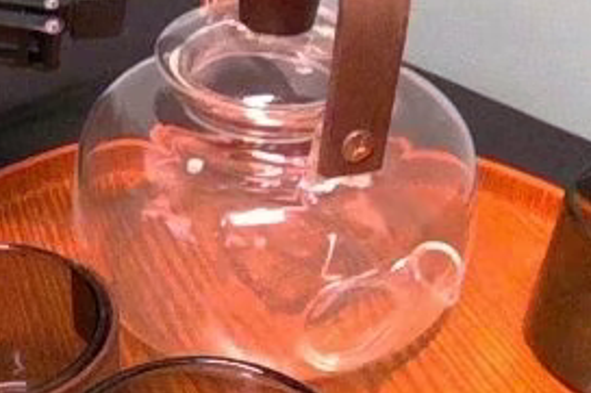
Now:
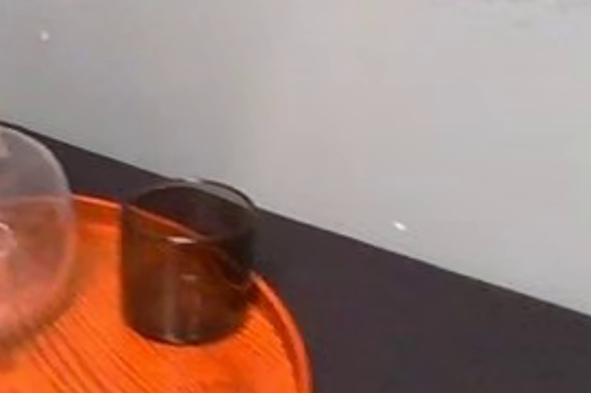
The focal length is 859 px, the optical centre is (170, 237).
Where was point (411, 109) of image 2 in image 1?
out of view
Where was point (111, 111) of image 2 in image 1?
[462, 19]
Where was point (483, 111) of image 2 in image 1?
out of view
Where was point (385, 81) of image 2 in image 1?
out of view
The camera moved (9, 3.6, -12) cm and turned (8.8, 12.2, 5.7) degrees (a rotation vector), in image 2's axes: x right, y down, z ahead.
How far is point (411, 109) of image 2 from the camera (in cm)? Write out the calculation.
In image 1: out of view, so can't triangulate
Depth ≈ 48.1 cm
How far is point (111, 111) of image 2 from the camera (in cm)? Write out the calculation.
In image 1: (462, 19)
Lens distortion: small
With the camera's turn undone = (462, 19) rotated by (-8.8, -12.2, -5.7) degrees = (249, 145)
Shift in x = 249 - 111 = 138 px
Pixels from centre = 249 - 170 = 79 px
Depth = (focal length * move right - pixels from centre * move ahead) / shift = (859 * 9 - 79 * (-12)) / 138 = (7731 - (-948)) / 138 = 8679 / 138 = 62.9 cm
